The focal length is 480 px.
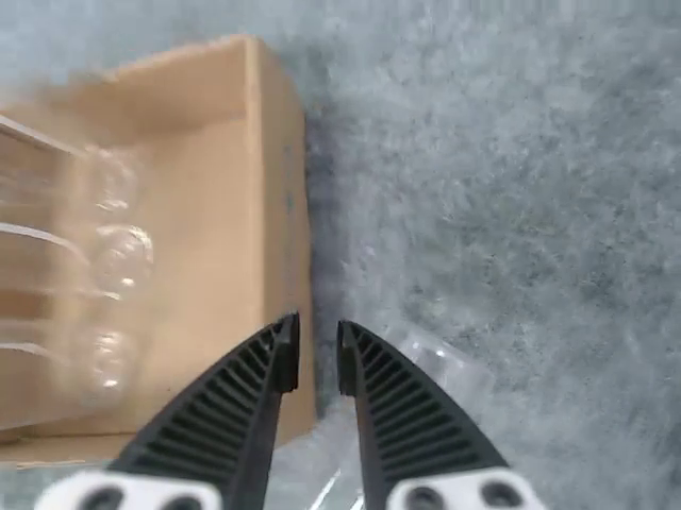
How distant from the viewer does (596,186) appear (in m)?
0.20

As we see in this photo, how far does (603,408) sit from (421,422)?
116 millimetres

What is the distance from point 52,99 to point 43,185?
0.06m

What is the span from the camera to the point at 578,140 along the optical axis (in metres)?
0.20

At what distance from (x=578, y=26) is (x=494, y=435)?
179 millimetres

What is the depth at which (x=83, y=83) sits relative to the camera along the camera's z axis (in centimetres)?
21.2

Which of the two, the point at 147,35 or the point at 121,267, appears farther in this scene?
the point at 147,35

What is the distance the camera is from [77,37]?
0.29m

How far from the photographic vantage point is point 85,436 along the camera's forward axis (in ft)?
0.74

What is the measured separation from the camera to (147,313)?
0.768 ft

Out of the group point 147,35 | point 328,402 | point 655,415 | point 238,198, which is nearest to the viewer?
point 655,415

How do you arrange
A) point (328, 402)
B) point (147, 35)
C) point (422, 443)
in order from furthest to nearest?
point (147, 35) → point (328, 402) → point (422, 443)

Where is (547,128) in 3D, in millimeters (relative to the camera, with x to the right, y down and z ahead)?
(84, -55, 207)

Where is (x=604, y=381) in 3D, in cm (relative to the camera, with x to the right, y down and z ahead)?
(9.5, 4.7, 18.0)

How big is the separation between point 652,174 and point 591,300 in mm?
57

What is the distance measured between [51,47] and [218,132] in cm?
14.6

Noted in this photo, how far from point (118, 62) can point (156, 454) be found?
0.873 ft

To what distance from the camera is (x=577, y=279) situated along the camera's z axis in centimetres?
19.1

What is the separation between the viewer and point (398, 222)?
0.21 meters

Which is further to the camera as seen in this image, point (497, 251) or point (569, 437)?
point (497, 251)

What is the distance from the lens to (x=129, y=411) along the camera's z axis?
22.5cm

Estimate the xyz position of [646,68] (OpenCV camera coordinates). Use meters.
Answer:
(0.124, -0.079, 0.202)

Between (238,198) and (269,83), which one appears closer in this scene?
(269,83)
